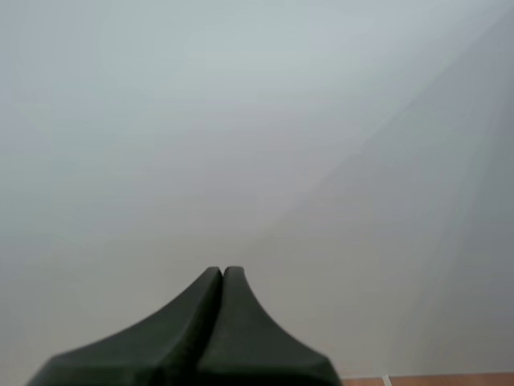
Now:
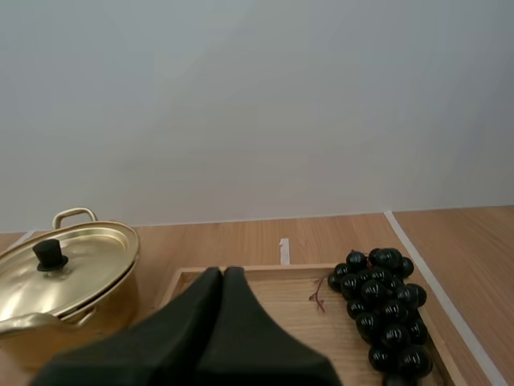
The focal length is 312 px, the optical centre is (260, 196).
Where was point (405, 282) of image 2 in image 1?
out of view
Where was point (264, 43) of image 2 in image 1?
[283, 263]
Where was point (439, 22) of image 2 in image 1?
[405, 250]
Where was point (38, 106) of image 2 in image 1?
[116, 301]
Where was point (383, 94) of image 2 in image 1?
[373, 295]
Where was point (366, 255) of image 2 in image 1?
out of view
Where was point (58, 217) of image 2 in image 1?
out of view
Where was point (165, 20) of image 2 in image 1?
[214, 249]
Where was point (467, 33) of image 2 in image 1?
[426, 256]
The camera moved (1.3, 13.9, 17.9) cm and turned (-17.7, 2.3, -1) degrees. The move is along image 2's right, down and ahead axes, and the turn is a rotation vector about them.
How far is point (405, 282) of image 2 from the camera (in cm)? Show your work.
Same point in image 1: out of view, so can't triangulate
Estimated depth ≈ 34.8 cm
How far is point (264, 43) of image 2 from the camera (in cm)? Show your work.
Same point in image 1: (283, 263)
Lens distortion: small
Corrected for the turn = (283, 263) rotated by (17.7, -2.3, 1) degrees = (270, 166)
Disparity in y = 166 − 43 = 123 px
Pixels from centre = 166 − 196 = -30 px
Depth = (focal length × move down − pixels from centre × move ahead) ÷ disparity = (312 × 13.9 − (-30) × 17.9) ÷ 123 = (4336.8 − (-537)) ÷ 123 = 4873.8 ÷ 123 = 39.6 cm
